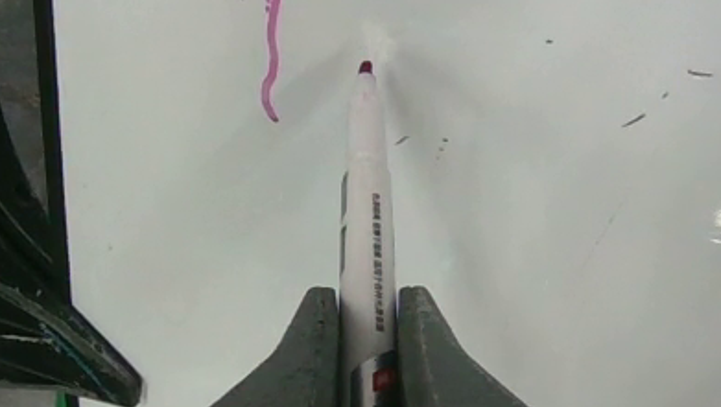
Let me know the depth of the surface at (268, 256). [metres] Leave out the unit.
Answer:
0.241
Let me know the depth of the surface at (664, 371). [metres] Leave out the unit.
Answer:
0.220
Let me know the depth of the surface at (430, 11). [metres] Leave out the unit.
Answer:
0.187
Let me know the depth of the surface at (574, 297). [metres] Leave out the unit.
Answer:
0.216
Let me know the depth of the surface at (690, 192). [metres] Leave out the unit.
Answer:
0.191
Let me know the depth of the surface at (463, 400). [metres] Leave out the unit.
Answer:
0.091
